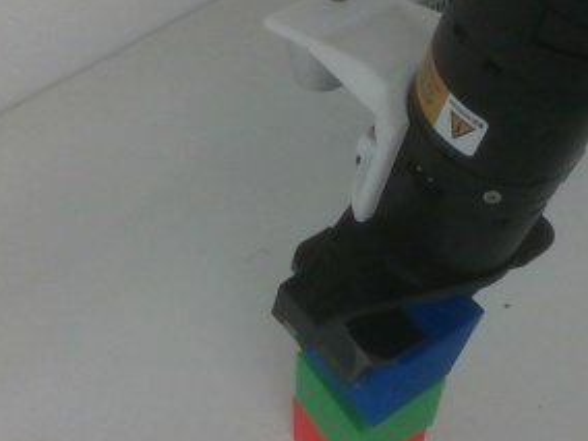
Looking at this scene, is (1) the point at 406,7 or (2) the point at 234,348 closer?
(1) the point at 406,7

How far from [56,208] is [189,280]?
0.108m

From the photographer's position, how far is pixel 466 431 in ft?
1.672

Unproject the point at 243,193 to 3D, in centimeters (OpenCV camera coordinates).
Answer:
(-3.4, -1.8, 62.8)

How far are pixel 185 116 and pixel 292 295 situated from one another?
380mm

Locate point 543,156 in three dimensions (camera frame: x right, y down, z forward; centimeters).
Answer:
(6.8, -1.8, 25.6)

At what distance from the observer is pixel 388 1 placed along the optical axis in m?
0.307

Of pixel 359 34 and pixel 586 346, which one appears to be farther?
pixel 586 346

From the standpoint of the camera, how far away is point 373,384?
36.2cm

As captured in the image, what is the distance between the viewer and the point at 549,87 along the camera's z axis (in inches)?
9.29

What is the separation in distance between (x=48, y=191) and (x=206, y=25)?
0.194 meters

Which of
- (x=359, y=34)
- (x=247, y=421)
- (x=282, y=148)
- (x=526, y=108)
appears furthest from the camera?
(x=282, y=148)

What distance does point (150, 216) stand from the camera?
61.7 cm

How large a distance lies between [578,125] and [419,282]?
81mm

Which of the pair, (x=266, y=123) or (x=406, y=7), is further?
(x=266, y=123)

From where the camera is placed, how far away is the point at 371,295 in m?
0.306

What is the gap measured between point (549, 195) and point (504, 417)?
0.267 metres

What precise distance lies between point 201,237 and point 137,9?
20.0cm

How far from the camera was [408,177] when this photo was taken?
0.926 ft

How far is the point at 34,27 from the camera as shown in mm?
653

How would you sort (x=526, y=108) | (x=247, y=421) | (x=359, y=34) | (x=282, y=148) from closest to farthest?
(x=526, y=108), (x=359, y=34), (x=247, y=421), (x=282, y=148)

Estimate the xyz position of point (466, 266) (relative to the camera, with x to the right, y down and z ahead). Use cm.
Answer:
(5.6, 1.5, 30.1)

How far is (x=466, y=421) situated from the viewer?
0.514 metres
